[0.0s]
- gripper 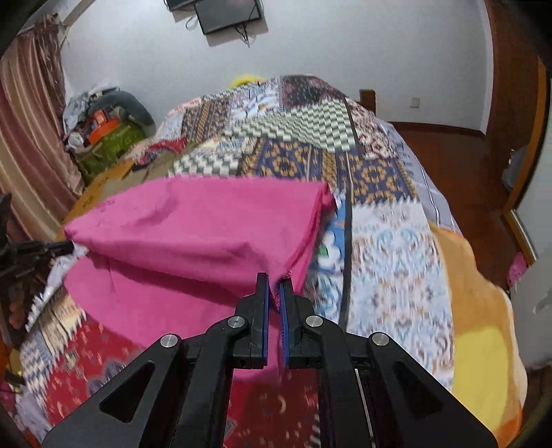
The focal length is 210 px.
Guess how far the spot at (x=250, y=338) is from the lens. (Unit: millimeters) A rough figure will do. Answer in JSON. {"result_mm": 72}
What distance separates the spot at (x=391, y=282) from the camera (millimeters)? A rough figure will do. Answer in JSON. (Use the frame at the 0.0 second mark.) {"result_mm": 177}
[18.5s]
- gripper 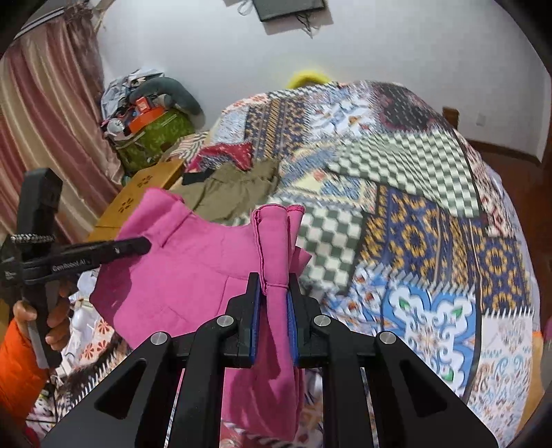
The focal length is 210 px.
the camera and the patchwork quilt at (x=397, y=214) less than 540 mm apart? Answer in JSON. {"result": true}
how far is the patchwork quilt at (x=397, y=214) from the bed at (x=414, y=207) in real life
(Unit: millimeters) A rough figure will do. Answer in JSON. {"result_mm": 35}
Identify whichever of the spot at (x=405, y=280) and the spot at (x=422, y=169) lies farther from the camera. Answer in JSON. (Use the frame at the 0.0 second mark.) {"result": "spot at (x=422, y=169)"}
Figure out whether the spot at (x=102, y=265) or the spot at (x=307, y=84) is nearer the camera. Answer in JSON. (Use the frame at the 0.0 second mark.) {"result": "spot at (x=102, y=265)"}
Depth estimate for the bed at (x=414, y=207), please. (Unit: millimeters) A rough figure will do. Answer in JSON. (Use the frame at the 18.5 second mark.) {"result_mm": 239}
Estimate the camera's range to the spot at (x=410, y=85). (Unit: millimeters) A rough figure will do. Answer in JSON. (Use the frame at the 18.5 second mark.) {"result_mm": 885}
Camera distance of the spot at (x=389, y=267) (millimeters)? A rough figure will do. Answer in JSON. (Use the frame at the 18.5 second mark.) {"result_mm": 211}
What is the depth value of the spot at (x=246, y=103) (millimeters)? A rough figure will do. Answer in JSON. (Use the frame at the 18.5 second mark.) {"result_mm": 627}
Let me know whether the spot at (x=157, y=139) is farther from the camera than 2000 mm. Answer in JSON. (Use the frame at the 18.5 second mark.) {"result": false}
